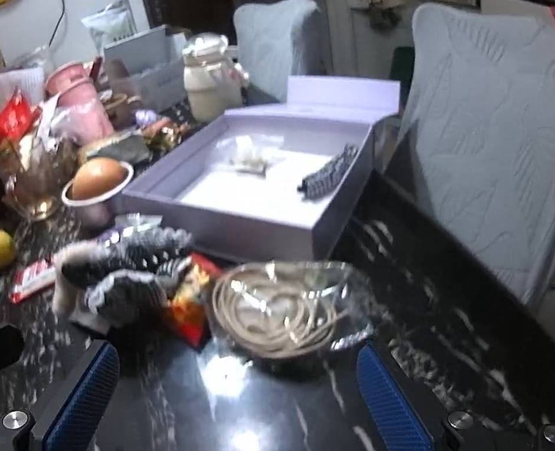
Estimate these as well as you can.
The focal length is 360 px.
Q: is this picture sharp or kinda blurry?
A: it's a bit soft and blurry overall, especially toward the background.
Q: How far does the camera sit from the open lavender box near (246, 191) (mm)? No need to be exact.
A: 438 mm
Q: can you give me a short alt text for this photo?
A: robot gripper over a cluttered dark marble-look table
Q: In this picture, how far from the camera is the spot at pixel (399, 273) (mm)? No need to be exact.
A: 310 mm
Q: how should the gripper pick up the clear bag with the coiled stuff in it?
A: grip it gently around the coils rather than by the loose, slippery plastic edge.
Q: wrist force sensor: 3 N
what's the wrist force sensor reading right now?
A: 3 N
